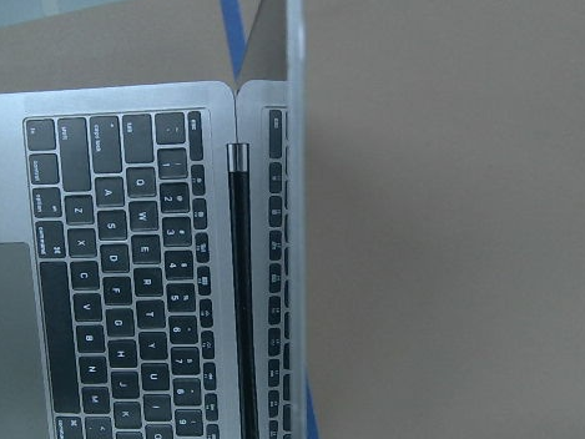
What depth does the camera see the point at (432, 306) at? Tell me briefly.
Its depth is about 0.359 metres.
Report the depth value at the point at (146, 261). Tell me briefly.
Around 0.311 metres.
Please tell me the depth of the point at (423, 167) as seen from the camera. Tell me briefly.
Roughly 0.349 metres.
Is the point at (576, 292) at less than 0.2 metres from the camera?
no
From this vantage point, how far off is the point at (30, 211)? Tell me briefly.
0.311 metres from the camera.
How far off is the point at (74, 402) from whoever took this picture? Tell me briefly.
Looks like 0.323 metres.
